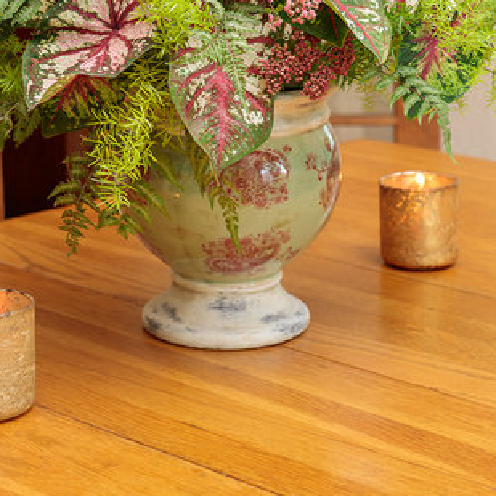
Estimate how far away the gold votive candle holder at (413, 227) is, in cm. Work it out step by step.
Edges: (418, 171), (418, 271)
Physical span ~ 9.3 cm
Span in pixels = 271 - 171 = 100 px
Focal length ~ 1360 px
Depth = focal length * physical span / span in pixels = 1360 * 9.3 / 100 = 126.5 cm
